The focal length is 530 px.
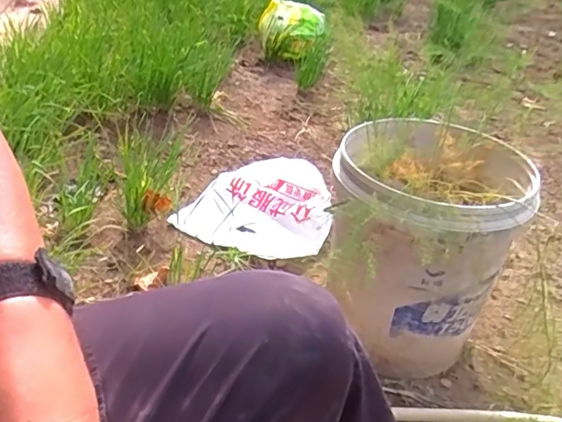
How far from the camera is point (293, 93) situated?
2021 millimetres

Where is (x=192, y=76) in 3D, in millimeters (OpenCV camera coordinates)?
(-301, -455, 1785)

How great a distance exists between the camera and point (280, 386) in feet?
1.11

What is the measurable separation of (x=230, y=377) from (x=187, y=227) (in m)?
0.89

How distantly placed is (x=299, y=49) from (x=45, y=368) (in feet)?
7.03

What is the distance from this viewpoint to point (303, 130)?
171.2cm

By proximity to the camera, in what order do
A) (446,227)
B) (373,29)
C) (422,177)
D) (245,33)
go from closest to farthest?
(446,227), (422,177), (245,33), (373,29)

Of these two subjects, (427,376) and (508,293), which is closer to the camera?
(427,376)

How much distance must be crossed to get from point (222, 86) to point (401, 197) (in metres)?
1.52

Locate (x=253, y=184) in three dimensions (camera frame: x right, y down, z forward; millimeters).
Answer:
(-69, -64, 1308)

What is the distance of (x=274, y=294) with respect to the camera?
37.3cm

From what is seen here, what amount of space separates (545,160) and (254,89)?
1.03 meters

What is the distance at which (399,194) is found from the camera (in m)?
0.71

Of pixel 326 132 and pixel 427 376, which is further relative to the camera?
pixel 326 132

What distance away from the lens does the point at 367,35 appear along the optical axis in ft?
8.73

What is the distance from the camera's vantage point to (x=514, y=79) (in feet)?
6.45

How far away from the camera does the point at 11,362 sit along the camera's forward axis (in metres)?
0.24

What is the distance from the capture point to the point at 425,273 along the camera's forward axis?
778 millimetres

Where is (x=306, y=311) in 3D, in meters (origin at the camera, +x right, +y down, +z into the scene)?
(0.017, 0.069, 0.367)

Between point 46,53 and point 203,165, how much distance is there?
2.063 feet

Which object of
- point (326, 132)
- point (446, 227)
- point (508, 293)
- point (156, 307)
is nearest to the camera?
point (156, 307)

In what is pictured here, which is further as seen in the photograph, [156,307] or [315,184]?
[315,184]

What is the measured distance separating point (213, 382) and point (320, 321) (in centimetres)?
8.5
